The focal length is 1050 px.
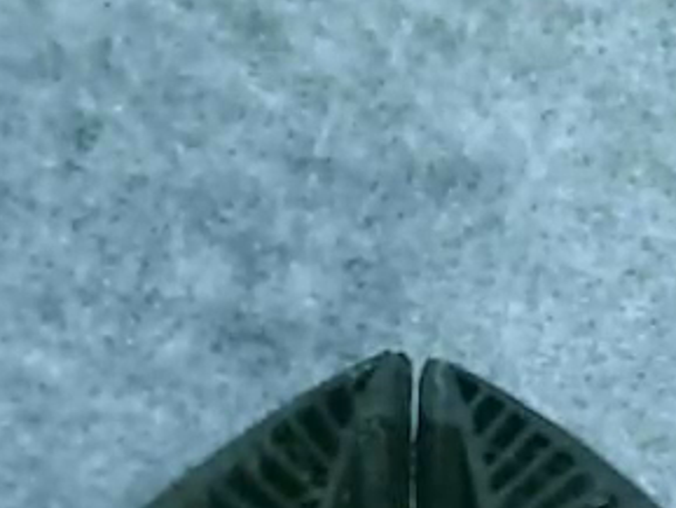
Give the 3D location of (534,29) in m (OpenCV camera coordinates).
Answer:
(0.026, -0.030, 0.136)

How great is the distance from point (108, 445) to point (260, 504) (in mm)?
31

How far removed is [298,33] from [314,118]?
0.036 ft

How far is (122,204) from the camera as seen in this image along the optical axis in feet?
0.441

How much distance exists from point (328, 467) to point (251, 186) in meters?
0.042

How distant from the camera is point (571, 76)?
13.6cm

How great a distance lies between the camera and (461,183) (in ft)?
0.440

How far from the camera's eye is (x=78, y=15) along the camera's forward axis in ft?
0.437

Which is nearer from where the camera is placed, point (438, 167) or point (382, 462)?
point (382, 462)

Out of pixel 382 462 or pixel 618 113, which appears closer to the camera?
pixel 382 462

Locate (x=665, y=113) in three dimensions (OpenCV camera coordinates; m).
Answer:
(0.043, -0.019, 0.136)

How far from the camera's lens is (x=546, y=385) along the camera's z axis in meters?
0.134

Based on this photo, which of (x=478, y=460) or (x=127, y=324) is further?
(x=127, y=324)

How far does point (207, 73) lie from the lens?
0.444ft

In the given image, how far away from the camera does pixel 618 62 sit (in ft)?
0.446

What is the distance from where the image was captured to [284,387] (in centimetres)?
13.1

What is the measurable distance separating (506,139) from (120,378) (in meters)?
0.055

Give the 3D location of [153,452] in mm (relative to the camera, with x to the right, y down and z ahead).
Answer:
(-21, 23, 127)

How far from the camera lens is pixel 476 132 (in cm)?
13.4

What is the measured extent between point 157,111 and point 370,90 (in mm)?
27

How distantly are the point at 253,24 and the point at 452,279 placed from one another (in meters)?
0.041
